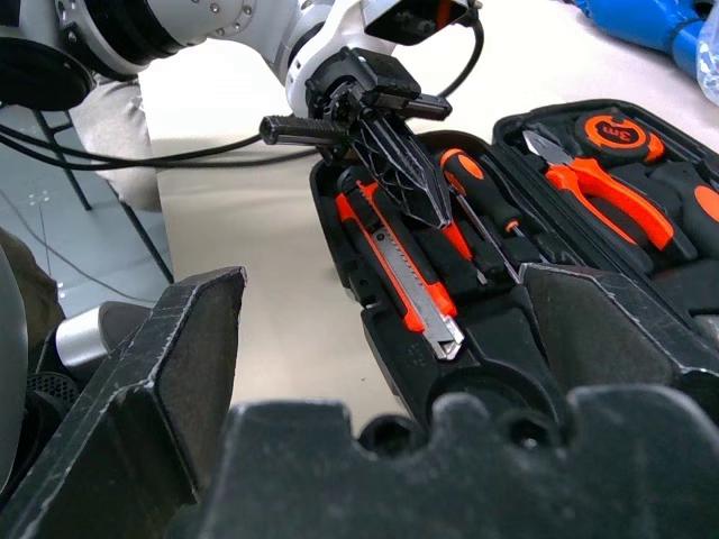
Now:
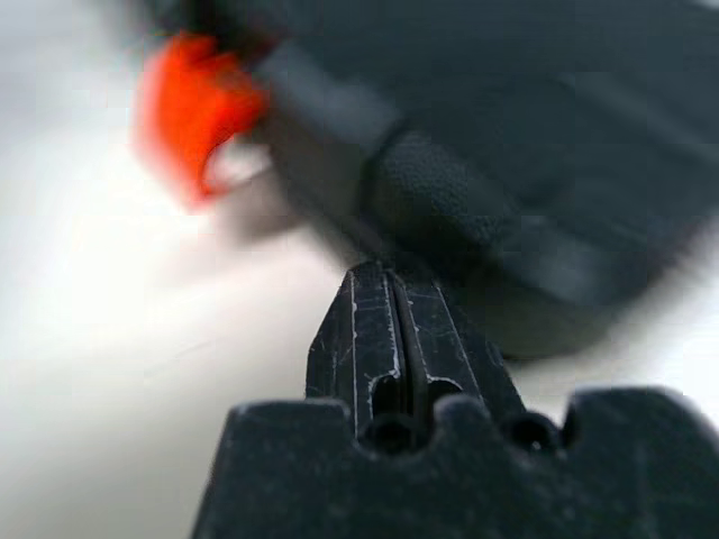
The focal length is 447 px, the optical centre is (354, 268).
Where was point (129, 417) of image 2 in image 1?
[376, 403]
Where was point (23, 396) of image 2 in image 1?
[322, 383]
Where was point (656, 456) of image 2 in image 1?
on the gripper
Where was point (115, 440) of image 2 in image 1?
[368, 414]
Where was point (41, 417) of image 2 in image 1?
[331, 395]
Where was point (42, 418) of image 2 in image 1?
[331, 396]
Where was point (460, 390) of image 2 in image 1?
on the gripper
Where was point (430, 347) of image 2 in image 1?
on the gripper
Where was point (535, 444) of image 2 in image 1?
on the gripper
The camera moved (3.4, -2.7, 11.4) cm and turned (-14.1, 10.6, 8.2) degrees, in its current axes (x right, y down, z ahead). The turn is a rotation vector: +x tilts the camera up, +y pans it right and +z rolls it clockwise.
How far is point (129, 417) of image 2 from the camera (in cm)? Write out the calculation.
In image 1: (376, 403)
Lens distortion: small
Without the rotation = (376, 403) rotated by (14.1, -10.6, -8.2) degrees = (304, 291)
Shift in x = 304 - 129 = 175 px
Pixels from centre = 304 - 354 = -50 px
Depth = (focal length * move right - pixels from centre * move ahead) / shift = (447 * 3.4 - (-50) * 11.4) / 175 = (1519.8 - (-570)) / 175 = 2089.8 / 175 = 11.9 cm
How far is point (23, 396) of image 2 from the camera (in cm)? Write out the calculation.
In image 1: (322, 383)
Lens distortion: small
Without the rotation = (322, 383) rotated by (14.1, -10.6, -8.2) degrees = (248, 281)
Shift in x = 248 - 23 = 225 px
Pixels from centre = 248 - 354 = -106 px
Depth = (focal length * move right - pixels from centre * move ahead) / shift = (447 * 3.4 - (-106) * 11.4) / 225 = (1519.8 - (-1208.4)) / 225 = 2728.2 / 225 = 12.1 cm
